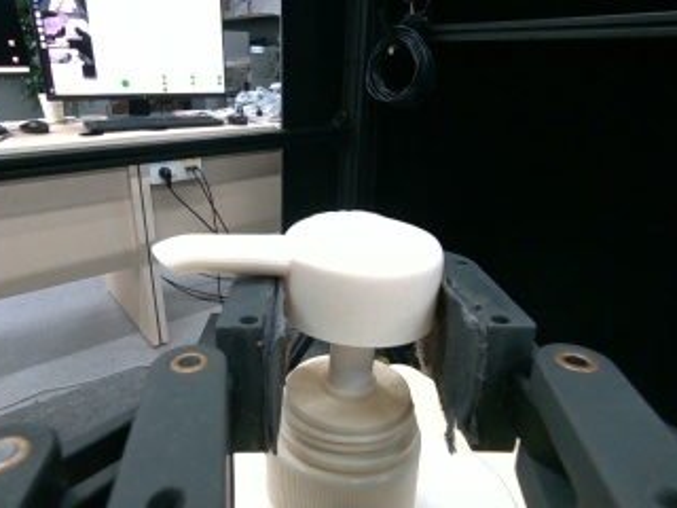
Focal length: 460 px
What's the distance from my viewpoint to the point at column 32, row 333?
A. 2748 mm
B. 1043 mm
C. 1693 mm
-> C.
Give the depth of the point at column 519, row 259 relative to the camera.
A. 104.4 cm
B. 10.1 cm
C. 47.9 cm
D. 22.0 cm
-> A.
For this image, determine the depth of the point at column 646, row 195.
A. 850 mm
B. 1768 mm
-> A.
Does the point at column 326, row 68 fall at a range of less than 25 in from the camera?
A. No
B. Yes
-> A.
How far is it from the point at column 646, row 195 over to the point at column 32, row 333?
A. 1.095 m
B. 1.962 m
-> B.
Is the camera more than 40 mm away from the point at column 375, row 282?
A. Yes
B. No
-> A.
